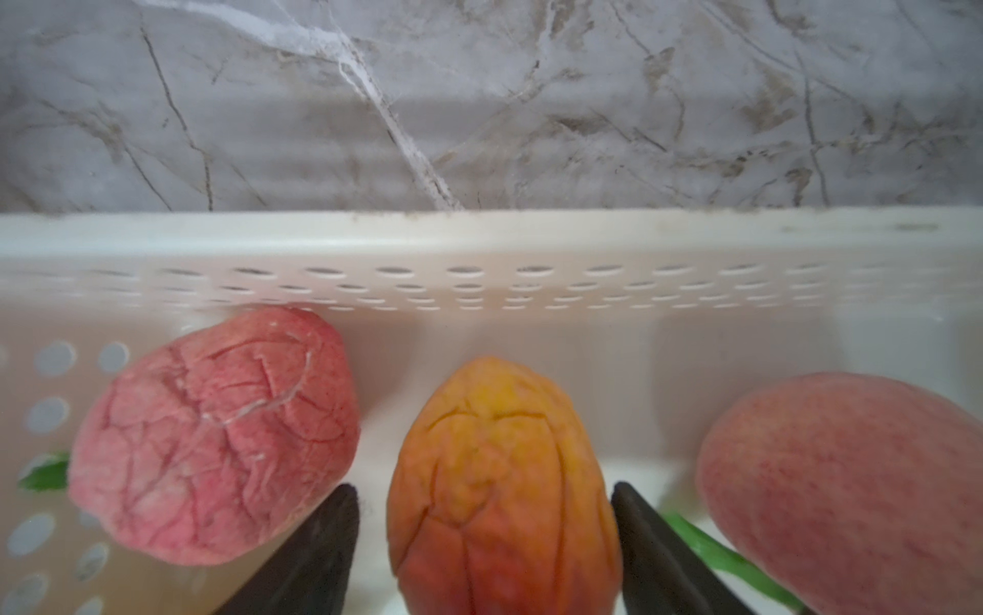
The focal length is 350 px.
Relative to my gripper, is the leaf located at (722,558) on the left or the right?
right
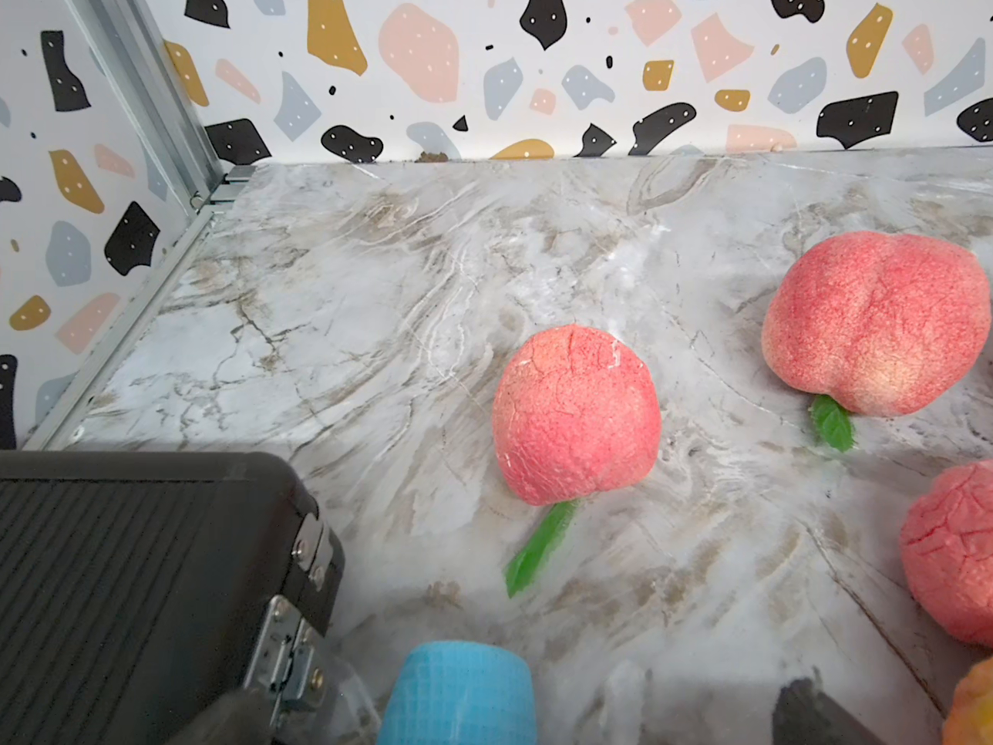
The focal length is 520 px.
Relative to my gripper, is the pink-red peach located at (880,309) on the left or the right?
right
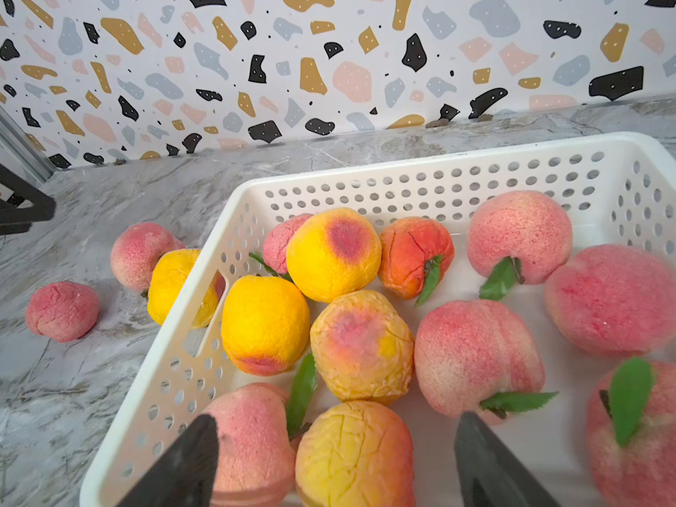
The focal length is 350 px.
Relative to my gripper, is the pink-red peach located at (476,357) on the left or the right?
right
